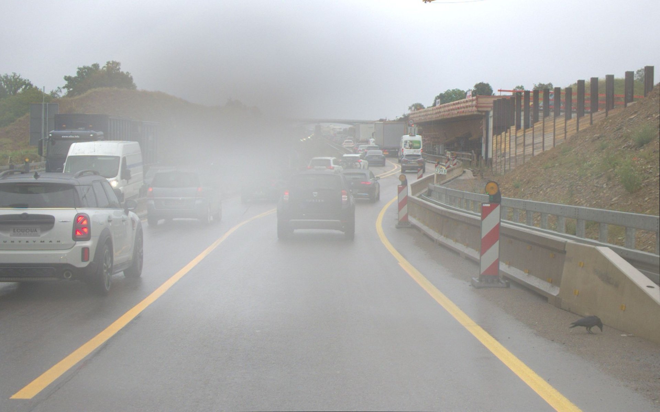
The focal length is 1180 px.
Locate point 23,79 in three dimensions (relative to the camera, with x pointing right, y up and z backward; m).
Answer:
(-3.62, 1.45, -14.03)

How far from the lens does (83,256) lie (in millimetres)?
13785

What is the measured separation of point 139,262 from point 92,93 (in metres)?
2.08

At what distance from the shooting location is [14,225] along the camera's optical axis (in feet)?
45.7

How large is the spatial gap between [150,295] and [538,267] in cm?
547

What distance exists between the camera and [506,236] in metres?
16.6

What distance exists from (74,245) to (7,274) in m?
0.87

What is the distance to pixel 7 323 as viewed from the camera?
1393 centimetres

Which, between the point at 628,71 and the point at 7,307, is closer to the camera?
the point at 7,307

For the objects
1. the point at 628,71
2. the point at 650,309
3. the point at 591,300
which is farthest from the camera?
the point at 628,71

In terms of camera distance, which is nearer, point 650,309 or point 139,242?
point 650,309

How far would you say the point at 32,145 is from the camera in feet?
45.9

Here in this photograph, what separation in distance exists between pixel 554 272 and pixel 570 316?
2.90 metres

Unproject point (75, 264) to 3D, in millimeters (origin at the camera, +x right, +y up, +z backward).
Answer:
(-2983, -738, -13927)

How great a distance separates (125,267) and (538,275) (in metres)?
5.77

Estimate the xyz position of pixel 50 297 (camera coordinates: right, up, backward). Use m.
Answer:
(-3.27, -1.12, -13.91)

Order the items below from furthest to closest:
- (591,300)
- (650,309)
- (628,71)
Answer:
(628,71), (591,300), (650,309)

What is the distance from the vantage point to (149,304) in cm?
1418

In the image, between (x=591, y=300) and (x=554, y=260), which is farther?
(x=554, y=260)

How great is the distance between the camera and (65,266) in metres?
13.9

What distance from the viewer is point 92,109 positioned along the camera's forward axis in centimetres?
1400

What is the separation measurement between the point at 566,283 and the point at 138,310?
534 cm

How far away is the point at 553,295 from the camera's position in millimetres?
16438
